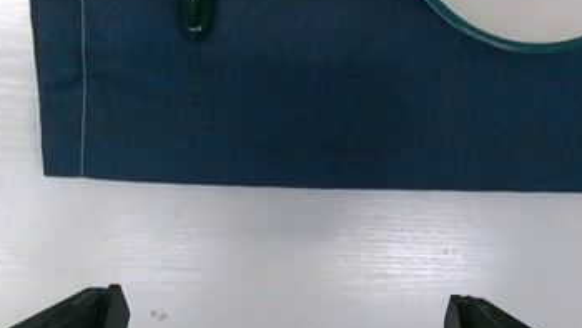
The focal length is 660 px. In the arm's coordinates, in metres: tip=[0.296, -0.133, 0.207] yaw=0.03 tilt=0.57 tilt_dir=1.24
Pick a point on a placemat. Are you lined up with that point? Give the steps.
Placemat: pixel (328, 79)
Going straight down, the gripper lands at: (214, 136)
Error right in the picture ≈ 0.059 m
Error up in the picture ≈ 0.027 m
Picture right, in the arm's axes = (cos(yaw), sin(yaw)) = (cos(0.03), sin(0.03)) = (1.000, 0.030)
Picture up, in the arm's axes = (-sin(yaw), cos(yaw)) = (-0.030, 1.000)
Move = error right · picture right + error up · picture up = 0.059 · (1.000, 0.030) + 0.027 · (-0.030, 1.000) = (0.058, 0.029) m
Target = tip + move = (0.296, -0.133) + (0.058, 0.029) = (0.354, -0.104) m
Length of the move = √(0.058² + 0.029²) = 0.065 m
Lined up (within 0.02 m)? 0.065 ≥ 0.02, so no
